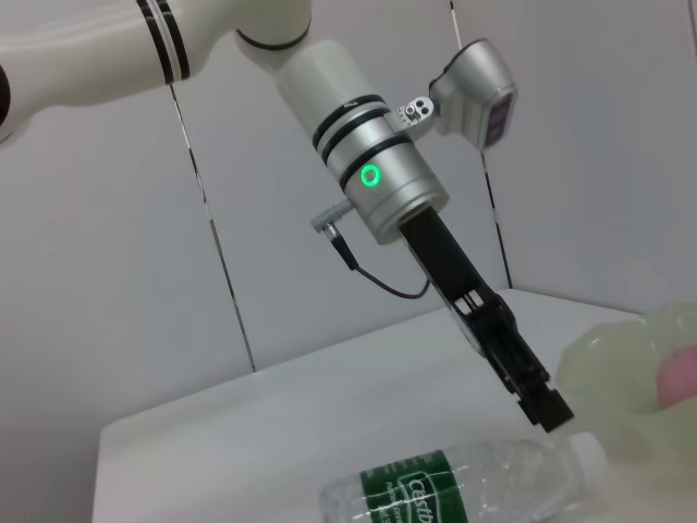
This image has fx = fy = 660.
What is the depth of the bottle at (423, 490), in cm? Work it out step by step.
Actual span ~ 17.6 cm
Edges: (319, 500), (604, 473)
Apparent span = sqrt((604 - 319)**2 + (500 - 473)**2) = 286 px
Depth = focal length * actual span / apparent span = 660 * 17.6 / 286 = 40.6 cm
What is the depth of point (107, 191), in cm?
85.1
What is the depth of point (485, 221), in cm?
101.4
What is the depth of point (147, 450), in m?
0.720
